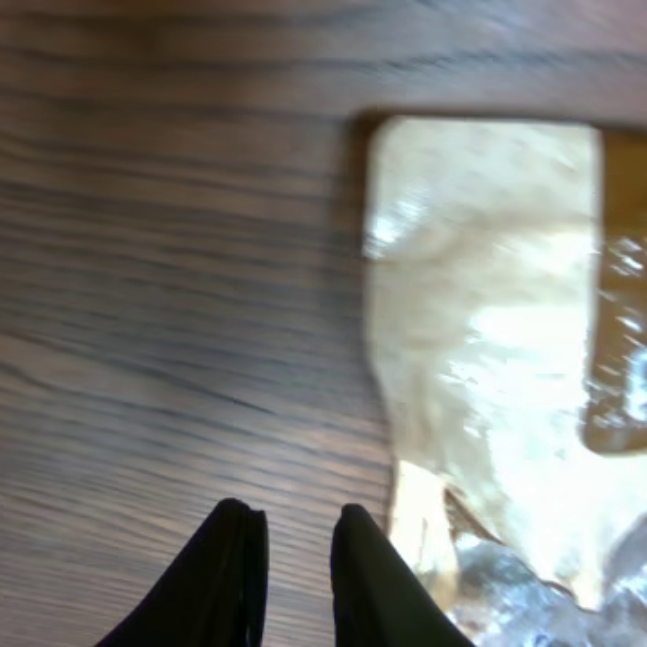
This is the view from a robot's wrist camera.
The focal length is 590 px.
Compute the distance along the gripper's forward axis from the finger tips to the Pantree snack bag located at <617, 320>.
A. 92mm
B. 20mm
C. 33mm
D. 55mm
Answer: C. 33mm
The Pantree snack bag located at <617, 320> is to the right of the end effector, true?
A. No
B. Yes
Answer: B. Yes
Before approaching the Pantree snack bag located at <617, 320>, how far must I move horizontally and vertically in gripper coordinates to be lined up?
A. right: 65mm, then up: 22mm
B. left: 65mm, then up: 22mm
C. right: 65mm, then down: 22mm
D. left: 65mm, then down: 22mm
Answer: A. right: 65mm, then up: 22mm
